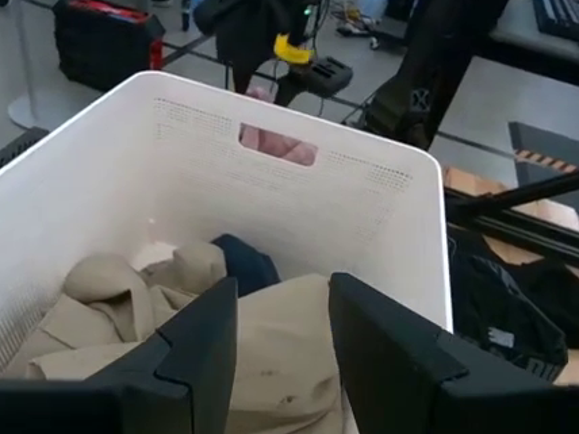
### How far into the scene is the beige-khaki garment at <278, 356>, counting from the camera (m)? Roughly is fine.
0.32

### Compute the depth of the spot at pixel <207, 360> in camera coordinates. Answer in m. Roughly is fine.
0.07

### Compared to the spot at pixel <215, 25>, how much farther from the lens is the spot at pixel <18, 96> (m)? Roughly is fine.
1.64

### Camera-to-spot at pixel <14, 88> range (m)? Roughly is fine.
2.12

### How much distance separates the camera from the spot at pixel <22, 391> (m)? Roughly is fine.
0.03

